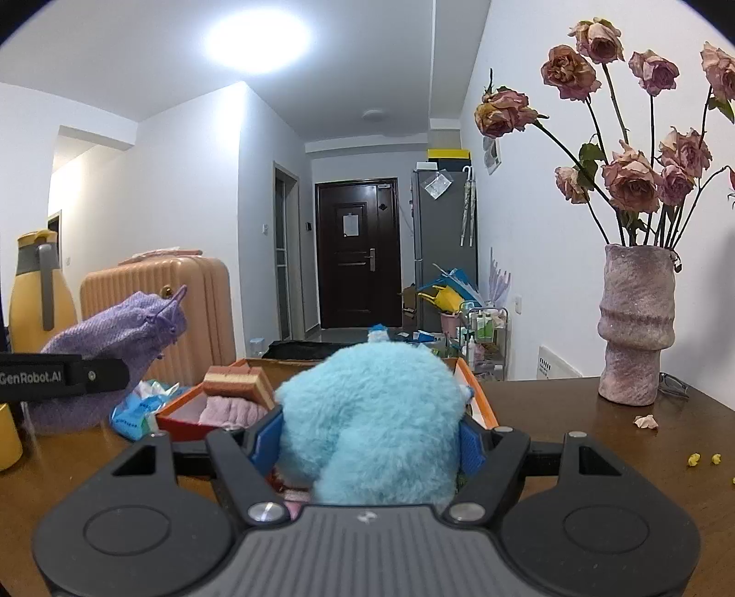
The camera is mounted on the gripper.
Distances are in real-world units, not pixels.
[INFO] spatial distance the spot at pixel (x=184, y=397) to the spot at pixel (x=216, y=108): 10 feet
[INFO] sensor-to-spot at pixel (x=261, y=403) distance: 1 foot
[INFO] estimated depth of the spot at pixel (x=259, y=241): 10 feet
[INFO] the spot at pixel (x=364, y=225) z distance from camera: 15 feet
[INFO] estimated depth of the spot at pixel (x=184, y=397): 1 foot
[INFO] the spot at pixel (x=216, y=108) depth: 8 feet
